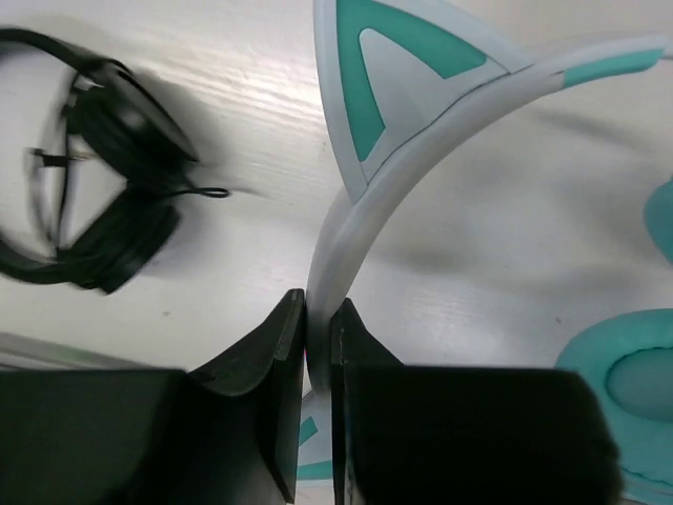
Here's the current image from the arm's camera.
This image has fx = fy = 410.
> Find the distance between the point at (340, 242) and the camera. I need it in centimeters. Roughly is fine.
12 centimeters
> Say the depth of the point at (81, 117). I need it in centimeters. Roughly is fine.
20 centimeters
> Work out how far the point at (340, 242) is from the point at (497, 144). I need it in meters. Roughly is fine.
0.18 meters
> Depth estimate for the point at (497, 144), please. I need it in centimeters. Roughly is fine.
26 centimeters
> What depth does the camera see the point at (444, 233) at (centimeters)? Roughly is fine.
28 centimeters
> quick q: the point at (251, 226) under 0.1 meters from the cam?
no
